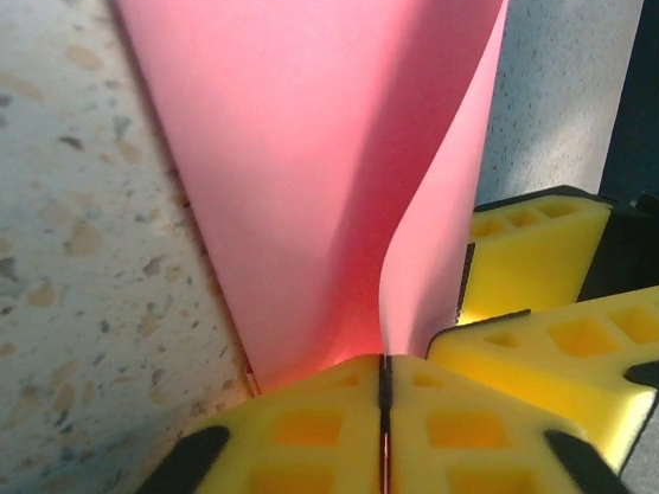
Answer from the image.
the move, not forward, that aims the claw at the pink-red paper at x=320, y=78?
Options: left 0 inches, up 2 inches | left 0 inches, down 2 inches
left 0 inches, up 2 inches
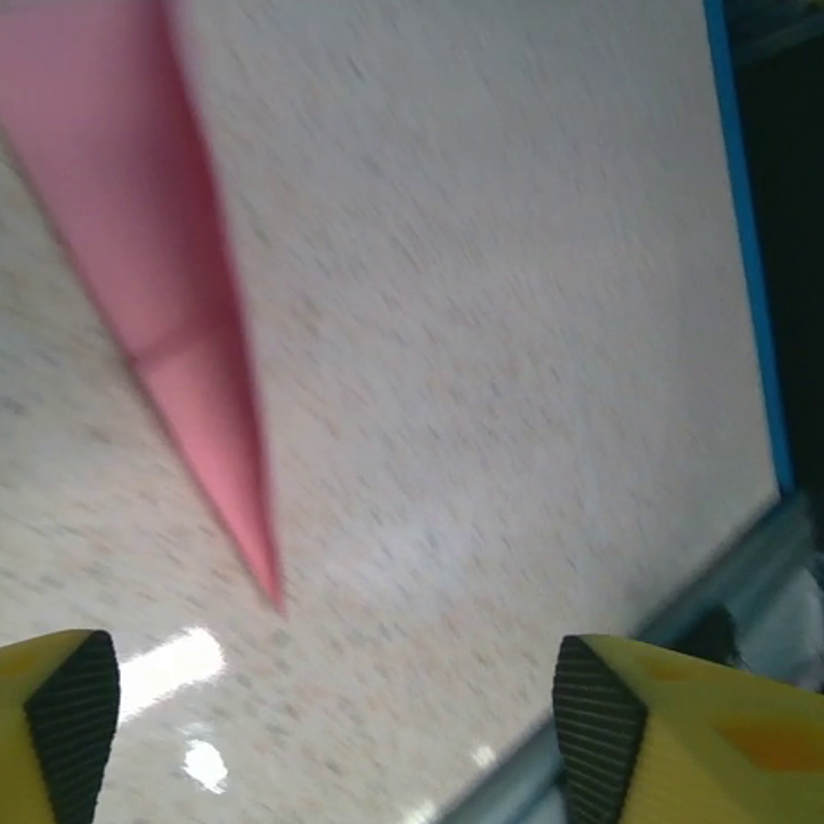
the move, not forward, that aims the claw at the pink-red paper at x=80, y=78?
Options: left 3 inches, down 3 inches | right 3 inches, up 3 inches | left 3 inches, up 3 inches | right 3 inches, down 3 inches
left 3 inches, up 3 inches
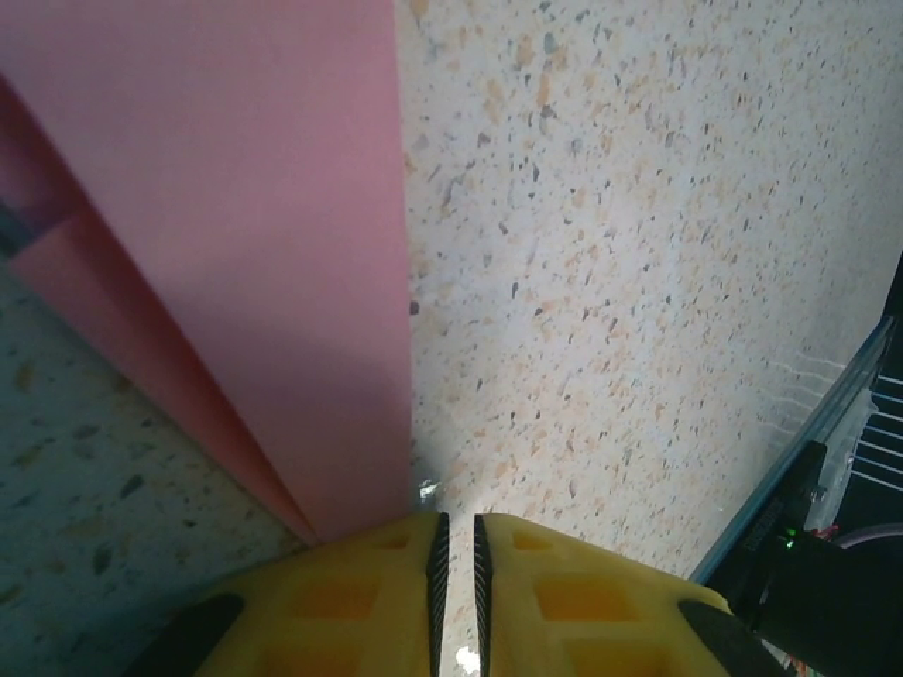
the move, not forward, that aims the claw at the pink paper at x=227, y=133?
Options: left 1 inch, down 3 inches | right 1 inch, up 3 inches | right 1 inch, down 3 inches | left 1 inch, up 3 inches
left 1 inch, up 3 inches
